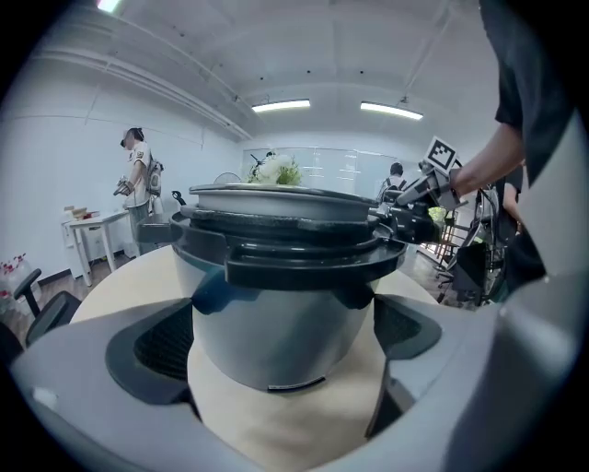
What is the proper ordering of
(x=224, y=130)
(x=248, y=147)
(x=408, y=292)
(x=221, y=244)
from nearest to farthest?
1. (x=221, y=244)
2. (x=408, y=292)
3. (x=224, y=130)
4. (x=248, y=147)

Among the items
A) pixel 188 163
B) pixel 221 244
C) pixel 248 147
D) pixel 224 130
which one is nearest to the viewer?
pixel 221 244

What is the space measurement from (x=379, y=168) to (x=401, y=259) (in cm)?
419.3

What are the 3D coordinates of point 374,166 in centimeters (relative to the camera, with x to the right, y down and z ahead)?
(216.1, -180.2, 317.0)

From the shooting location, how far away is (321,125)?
3.215 metres

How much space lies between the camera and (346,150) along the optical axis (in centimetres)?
325.3

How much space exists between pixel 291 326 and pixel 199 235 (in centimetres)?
7.3

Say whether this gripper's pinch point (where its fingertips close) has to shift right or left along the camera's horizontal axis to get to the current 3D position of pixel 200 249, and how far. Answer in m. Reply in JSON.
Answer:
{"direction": "left", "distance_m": 0.057}

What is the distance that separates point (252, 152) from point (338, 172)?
2.654m

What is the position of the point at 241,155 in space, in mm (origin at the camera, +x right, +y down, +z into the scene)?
(-1645, -2533, 3966)

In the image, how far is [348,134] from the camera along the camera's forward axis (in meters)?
3.112

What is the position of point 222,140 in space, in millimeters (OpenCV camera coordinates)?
(-1968, -2613, 3199)

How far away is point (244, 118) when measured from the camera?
133.50 inches

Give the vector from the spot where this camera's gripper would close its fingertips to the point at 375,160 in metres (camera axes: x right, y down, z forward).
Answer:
(2.176, -2.001, 3.013)

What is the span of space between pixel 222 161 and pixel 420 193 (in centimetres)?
436.0

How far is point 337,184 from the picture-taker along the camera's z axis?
3.561 meters

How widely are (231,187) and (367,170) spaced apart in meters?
4.118

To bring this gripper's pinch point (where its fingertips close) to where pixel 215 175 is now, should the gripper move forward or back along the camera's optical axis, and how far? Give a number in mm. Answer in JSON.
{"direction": "forward", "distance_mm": 3187}

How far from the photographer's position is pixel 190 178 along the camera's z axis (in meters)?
2.604

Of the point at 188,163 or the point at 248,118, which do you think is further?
the point at 248,118

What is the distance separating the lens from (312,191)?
74 mm

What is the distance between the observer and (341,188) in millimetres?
3553

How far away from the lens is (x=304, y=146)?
137.56 inches

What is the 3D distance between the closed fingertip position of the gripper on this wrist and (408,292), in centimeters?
42.4

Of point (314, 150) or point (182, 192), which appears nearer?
point (182, 192)

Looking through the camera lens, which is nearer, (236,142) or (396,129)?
(396,129)
